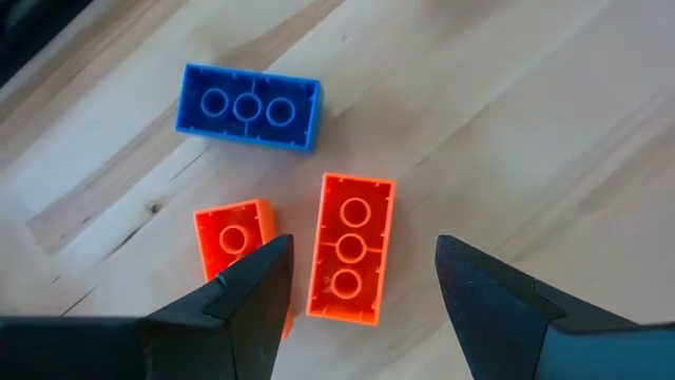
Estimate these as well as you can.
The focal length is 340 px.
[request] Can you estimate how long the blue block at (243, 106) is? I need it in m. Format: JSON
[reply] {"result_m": 0.065}
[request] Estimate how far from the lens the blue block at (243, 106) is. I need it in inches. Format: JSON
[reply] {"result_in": 6.2}
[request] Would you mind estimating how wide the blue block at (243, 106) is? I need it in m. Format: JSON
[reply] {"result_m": 0.032}
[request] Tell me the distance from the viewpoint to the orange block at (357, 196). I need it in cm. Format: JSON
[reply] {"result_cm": 14.8}
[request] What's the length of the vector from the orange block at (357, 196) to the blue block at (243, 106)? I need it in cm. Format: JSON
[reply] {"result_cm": 6.8}
